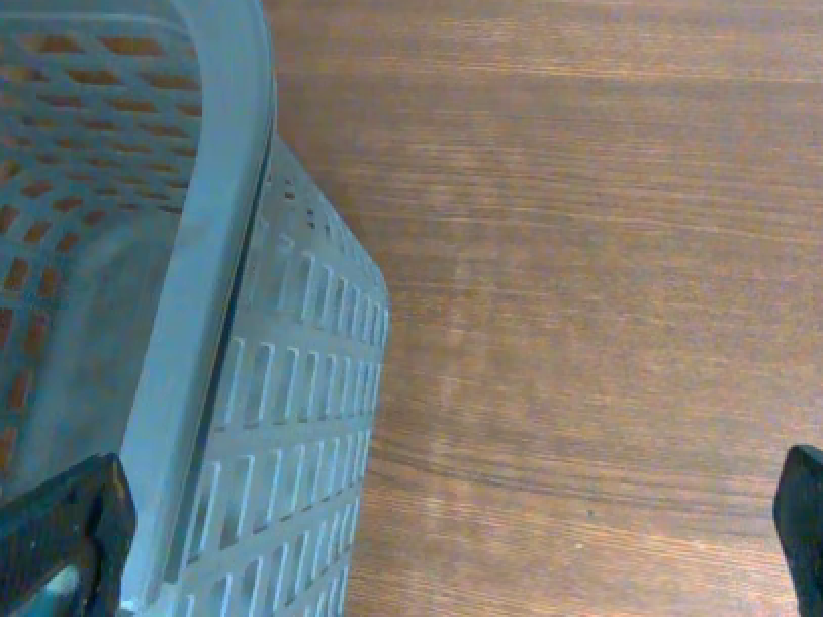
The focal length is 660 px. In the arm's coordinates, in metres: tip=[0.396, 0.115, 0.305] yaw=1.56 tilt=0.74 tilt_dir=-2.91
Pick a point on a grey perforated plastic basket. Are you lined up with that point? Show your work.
Grey perforated plastic basket: pixel (100, 286)
Going straight down, the gripper lands at: (568, 441)
Error right in the image ≈ -0.315 m
Error up in the image ≈ 0.099 m
Image right, in the arm's axes = (cos(yaw), sin(yaw)) = (cos(1.56), sin(1.56)) = (0.011, 1.000)
Image up, in the arm's axes = (-sin(yaw), cos(yaw)) = (-1.000, 0.011)
Move = error right * image right + error up * image up = -0.315 * (0.011, 1.000) + 0.099 * (-1.000, 0.011) = (-0.102, -0.314) m
Target = tip + move = (0.396, 0.115) + (-0.102, -0.314) = (0.294, -0.199) m
Length of the move = sqrt((-0.102)^2 + (-0.314)^2) = 0.330 m
Lined up (within 0.02 m)? 0.330 >= 0.02, so no
